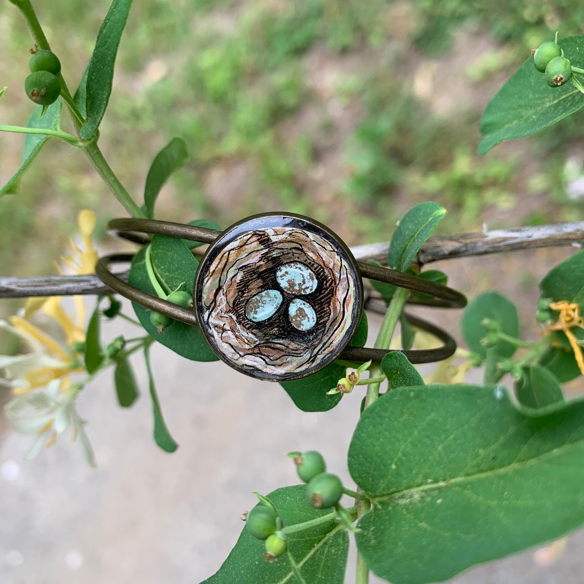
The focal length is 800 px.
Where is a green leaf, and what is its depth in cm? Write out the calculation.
Pixel: (172, 276)
Opposite edges: (153, 235), (187, 358)
Size in the image = sqrt((187 - 153)**2 + (358 - 235)**2) = 128 px
Physical size ~ 2.2 cm
Depth = focal length * physical size / size in the image = 800 * 2.2 / 128 = 13.8 cm
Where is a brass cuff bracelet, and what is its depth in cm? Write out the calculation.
Pixel: (279, 294)
Opposite edges: (102, 258), (455, 343)
Size in the image = sqrt((455 - 102)**2 + (343 - 258)**2) = 363 px
Physical size ~ 5.7 cm
Depth = focal length * physical size / size in the image = 800 * 5.7 / 363 = 12.6 cm
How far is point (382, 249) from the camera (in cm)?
15.5
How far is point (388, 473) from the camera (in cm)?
12.1
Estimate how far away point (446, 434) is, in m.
0.117
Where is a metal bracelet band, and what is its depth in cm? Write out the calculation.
Pixel: (191, 317)
Opposite edges: (95, 271), (448, 355)
Size in the image = sqrt((448 - 95)**2 + (355 - 271)**2) = 363 px
Physical size ~ 6.1 cm
Depth = focal length * physical size / size in the image = 800 * 6.1 / 363 = 13.4 cm
